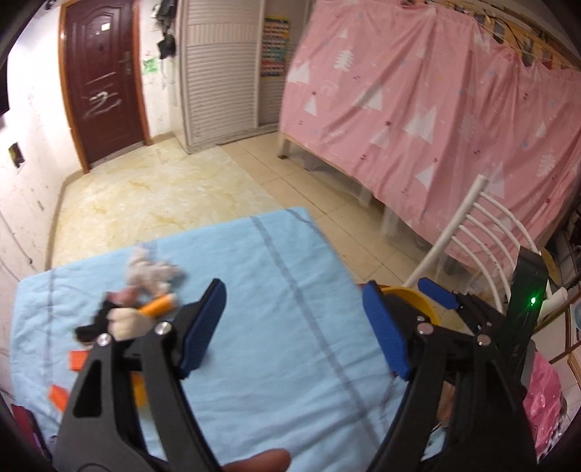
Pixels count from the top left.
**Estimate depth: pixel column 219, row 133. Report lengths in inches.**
77.3

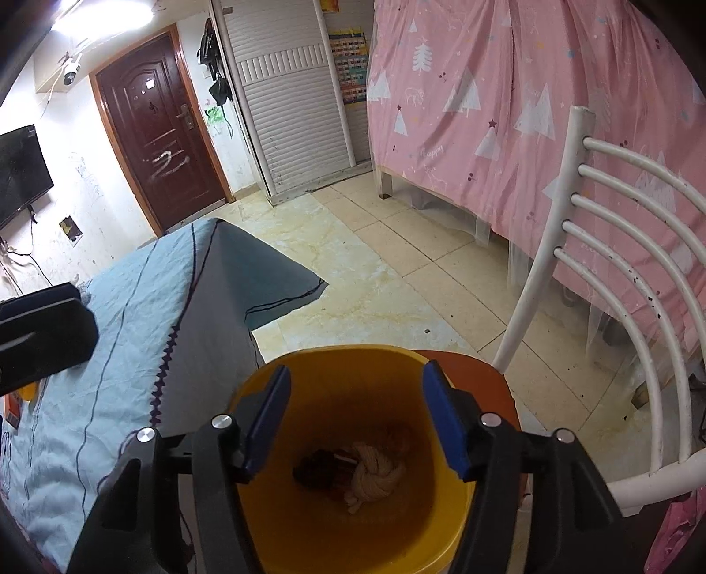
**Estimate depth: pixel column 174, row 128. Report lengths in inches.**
65.0

